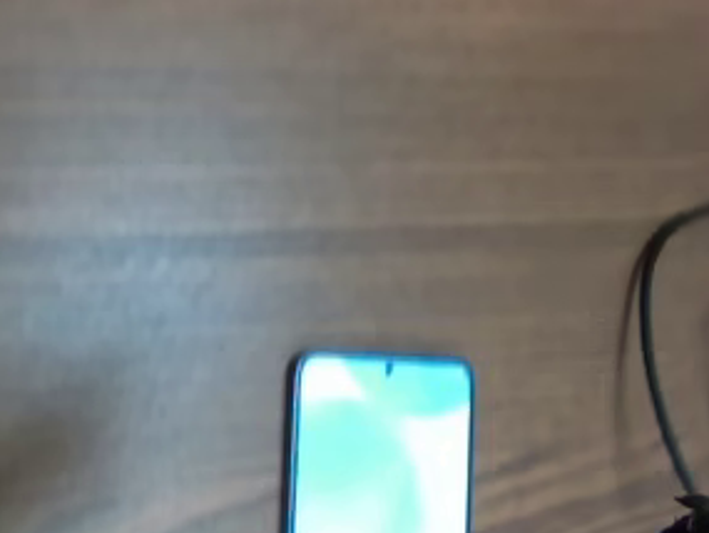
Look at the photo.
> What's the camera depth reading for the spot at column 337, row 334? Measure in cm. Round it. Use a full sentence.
The range from the camera to the spot at column 337, row 334 is 31 centimeters.
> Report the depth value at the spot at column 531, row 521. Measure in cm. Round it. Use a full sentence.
The distance from the camera to the spot at column 531, row 521 is 35 centimeters.
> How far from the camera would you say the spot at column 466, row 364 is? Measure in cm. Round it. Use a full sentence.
The camera sees the spot at column 466, row 364 at a depth of 33 centimeters.
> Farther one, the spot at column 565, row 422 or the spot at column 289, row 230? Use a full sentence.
Looking at the spot at column 565, row 422 and the spot at column 289, row 230, the one further back is the spot at column 565, row 422.
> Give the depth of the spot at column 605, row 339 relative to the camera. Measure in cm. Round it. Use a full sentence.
The spot at column 605, row 339 sits 37 centimeters from the camera.
